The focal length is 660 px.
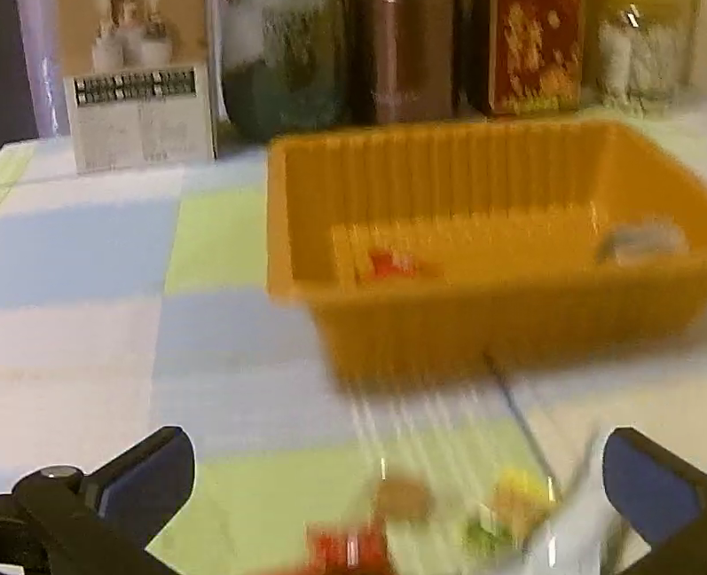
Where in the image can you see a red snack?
(391, 267)

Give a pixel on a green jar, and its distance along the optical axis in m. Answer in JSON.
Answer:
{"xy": [285, 54], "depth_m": 0.573}

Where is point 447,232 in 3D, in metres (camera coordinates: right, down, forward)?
(0.067, -0.039, 0.468)

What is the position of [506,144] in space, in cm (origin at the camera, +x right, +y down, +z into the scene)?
(11.1, -10.4, 46.6)

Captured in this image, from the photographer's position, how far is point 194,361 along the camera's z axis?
0.352 metres

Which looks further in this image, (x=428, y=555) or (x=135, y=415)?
(x=135, y=415)

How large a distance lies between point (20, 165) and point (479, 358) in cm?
50.7

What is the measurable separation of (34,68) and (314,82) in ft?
3.624

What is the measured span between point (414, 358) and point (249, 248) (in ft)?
0.546

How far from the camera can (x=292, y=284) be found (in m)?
0.296

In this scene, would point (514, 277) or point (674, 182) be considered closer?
point (514, 277)

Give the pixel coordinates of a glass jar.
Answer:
[644, 54]

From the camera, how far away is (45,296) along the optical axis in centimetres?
40.6

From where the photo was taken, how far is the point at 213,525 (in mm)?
258

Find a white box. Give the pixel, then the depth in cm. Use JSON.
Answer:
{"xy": [138, 63], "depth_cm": 52.8}

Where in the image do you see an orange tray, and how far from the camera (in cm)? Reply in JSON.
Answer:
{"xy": [666, 294], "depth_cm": 32.5}

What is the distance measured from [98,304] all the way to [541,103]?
488mm

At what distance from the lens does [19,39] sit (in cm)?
87.4

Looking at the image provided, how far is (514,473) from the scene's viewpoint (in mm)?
270

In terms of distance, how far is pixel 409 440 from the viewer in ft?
0.988

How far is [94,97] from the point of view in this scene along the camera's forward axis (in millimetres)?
537

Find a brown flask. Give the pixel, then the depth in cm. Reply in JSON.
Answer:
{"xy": [404, 27], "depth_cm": 59.1}

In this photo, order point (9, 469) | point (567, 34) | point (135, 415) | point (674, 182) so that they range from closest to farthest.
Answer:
point (9, 469), point (135, 415), point (674, 182), point (567, 34)
